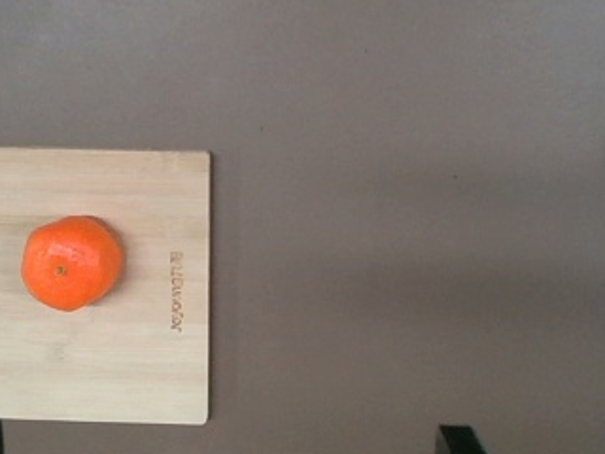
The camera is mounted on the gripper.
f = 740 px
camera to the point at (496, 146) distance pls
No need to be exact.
about 62 centimeters

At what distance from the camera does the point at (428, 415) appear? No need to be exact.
about 67 centimeters

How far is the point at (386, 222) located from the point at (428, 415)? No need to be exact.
about 18 centimeters

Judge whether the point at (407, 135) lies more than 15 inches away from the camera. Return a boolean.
true

